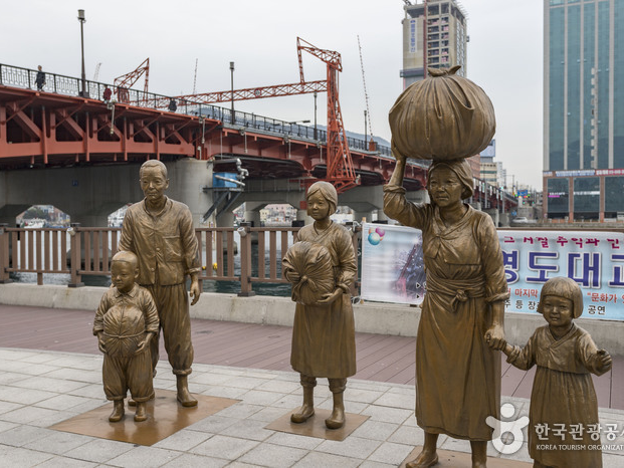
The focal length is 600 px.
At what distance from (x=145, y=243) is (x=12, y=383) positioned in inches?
93.5

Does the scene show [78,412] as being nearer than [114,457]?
No

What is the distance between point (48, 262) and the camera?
1169cm

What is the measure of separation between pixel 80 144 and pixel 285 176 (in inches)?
944

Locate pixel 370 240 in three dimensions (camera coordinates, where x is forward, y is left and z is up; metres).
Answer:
(9.30, -0.90, -0.10)

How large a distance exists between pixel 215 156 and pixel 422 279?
92.1 ft

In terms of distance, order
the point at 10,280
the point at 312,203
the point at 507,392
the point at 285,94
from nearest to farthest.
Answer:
the point at 312,203, the point at 507,392, the point at 10,280, the point at 285,94

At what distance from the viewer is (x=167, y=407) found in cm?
561

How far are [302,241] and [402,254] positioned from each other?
4.14 m

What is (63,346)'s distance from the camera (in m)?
8.24

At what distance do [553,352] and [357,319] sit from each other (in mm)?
5761

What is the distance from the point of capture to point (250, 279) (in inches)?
396

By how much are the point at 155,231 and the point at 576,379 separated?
12.3 feet

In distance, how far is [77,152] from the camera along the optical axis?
1032 inches

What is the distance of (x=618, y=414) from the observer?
5.24 meters

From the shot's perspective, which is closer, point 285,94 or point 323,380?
point 323,380

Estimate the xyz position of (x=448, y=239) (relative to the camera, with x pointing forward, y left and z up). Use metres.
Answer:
(3.99, -0.91, -0.04)

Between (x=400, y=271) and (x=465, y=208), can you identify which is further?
(x=400, y=271)

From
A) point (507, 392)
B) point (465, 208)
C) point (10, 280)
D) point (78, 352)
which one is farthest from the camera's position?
point (10, 280)

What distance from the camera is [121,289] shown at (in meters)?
5.19

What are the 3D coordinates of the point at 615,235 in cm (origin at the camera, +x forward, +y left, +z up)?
(768, -386, -2)

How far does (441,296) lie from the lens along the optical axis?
157 inches

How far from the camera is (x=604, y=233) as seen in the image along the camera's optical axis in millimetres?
7789
